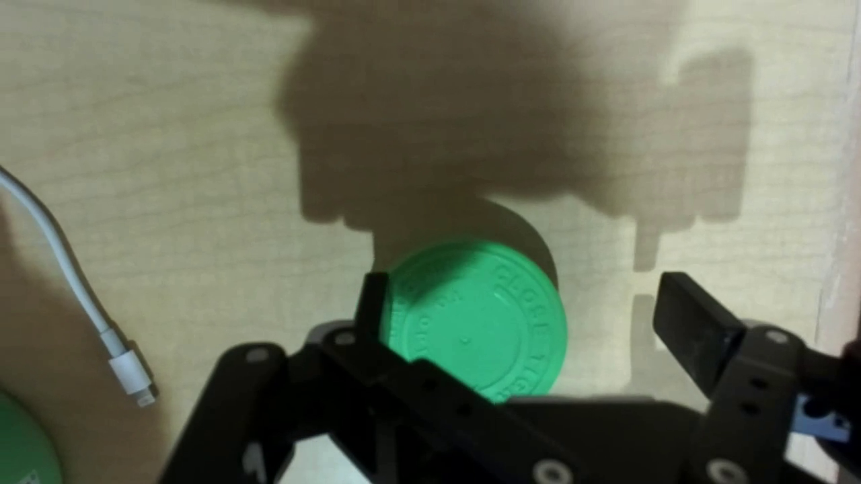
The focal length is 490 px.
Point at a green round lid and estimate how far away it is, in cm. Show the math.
Position in the image: (473, 318)
Endpoints: (392, 270), (564, 355)
Size in pixels = √((564 - 392)² + (355 - 270)²) = 192 px
True size ≈ 6.6 cm
Depth = focal length · true size / size in pixels = 490 · 6.6 / 192 = 16.8 cm
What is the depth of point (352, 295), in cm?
18.6
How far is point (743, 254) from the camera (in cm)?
18.6
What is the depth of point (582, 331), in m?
0.190
